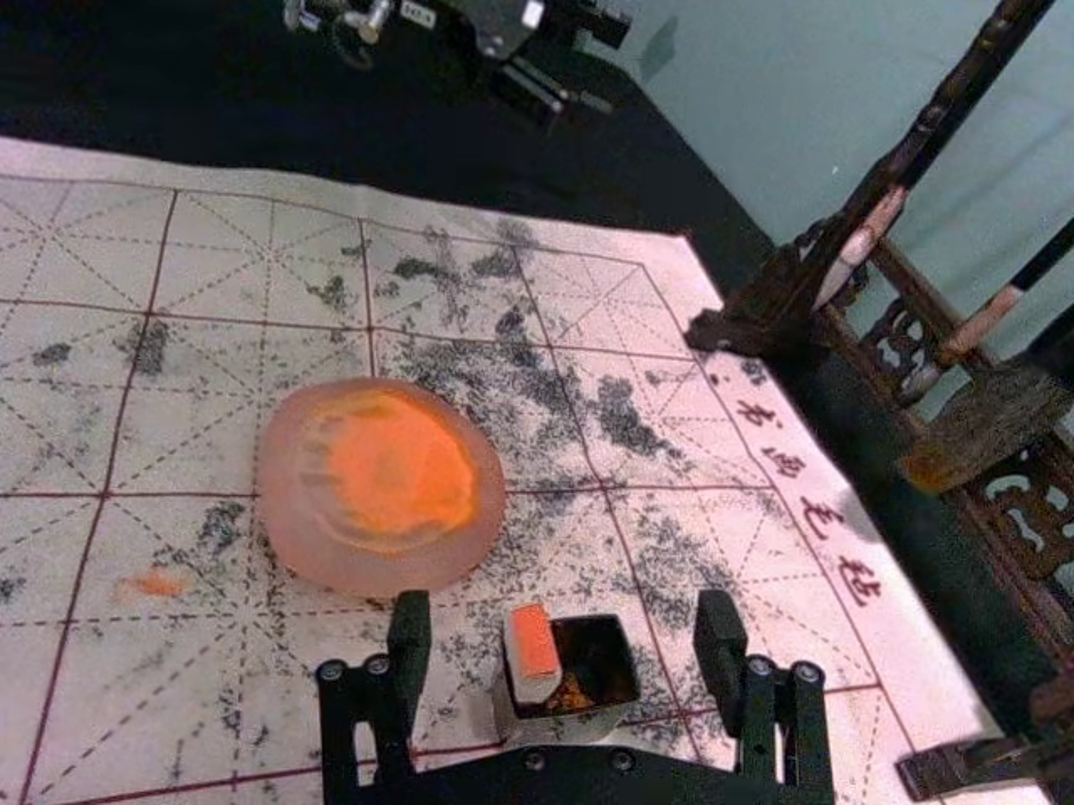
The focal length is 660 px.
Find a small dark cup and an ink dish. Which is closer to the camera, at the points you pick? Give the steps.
Small dark cup: pixel (563, 732), depth ≈ 19.7 cm
Ink dish: pixel (289, 534), depth ≈ 23.1 cm
Compare the depths: 19.7 < 23.1
Closer to the camera: small dark cup
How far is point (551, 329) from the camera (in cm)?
38.2
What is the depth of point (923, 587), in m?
0.323
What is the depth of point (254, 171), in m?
0.400
